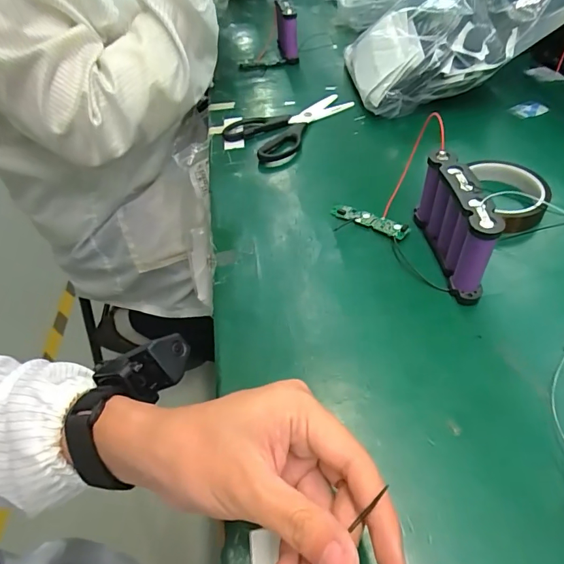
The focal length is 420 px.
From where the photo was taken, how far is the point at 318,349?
339 mm

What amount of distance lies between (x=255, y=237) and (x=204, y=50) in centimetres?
34.3

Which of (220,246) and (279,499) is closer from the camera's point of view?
(279,499)

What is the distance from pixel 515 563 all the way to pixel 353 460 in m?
0.122

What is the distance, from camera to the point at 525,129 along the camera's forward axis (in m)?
0.531

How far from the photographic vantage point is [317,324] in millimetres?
351

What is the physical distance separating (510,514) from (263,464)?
155 mm

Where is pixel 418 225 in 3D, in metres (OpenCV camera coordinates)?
(0.137, -0.057, 0.418)

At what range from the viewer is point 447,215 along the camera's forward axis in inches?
14.16

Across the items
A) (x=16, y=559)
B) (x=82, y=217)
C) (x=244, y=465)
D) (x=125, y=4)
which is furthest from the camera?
(x=82, y=217)

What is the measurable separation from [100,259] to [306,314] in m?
0.550

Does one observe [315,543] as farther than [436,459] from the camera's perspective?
No

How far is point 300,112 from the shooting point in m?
0.580

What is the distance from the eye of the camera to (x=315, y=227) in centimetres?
43.0

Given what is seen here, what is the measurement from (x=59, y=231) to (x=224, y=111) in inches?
14.20

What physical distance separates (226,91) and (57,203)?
334 mm

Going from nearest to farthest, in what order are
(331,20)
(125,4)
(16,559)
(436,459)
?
(436,459) < (16,559) < (125,4) < (331,20)

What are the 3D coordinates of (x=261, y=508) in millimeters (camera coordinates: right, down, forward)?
(-9, 102, 200)

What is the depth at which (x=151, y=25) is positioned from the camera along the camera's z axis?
0.513 m

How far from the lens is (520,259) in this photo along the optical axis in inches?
15.41

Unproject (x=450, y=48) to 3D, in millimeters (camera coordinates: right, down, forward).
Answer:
(215, -298, 513)

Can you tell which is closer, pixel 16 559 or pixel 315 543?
pixel 315 543

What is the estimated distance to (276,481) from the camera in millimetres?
207
